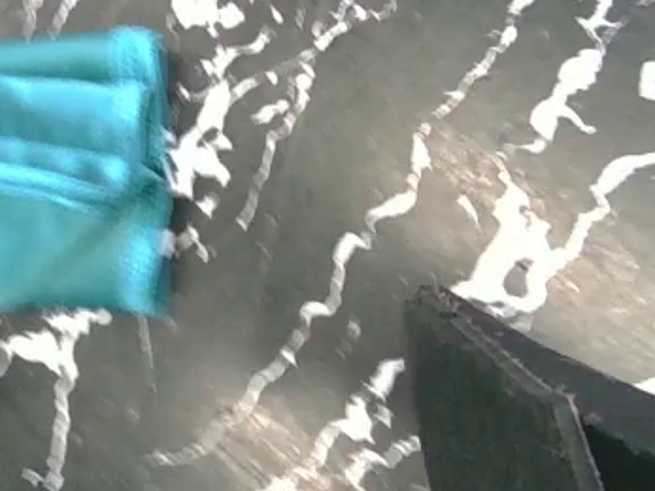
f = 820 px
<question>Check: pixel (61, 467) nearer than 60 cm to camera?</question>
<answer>Yes.</answer>
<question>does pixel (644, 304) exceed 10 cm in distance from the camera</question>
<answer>Yes.</answer>
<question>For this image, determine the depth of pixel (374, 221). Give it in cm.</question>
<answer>It's roughly 25.9 cm from the lens.</answer>
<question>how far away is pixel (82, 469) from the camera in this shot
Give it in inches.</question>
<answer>10.6 in from the camera.</answer>
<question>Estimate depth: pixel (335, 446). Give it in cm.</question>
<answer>It's 25.8 cm away.</answer>
